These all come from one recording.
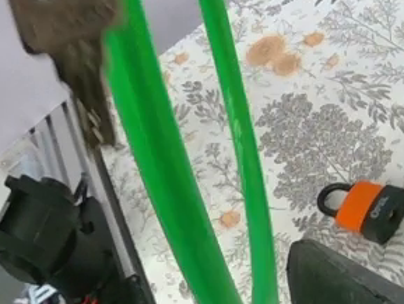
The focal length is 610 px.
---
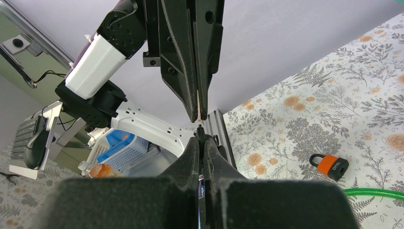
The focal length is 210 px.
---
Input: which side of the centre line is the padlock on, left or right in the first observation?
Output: right
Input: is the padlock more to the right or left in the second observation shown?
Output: right
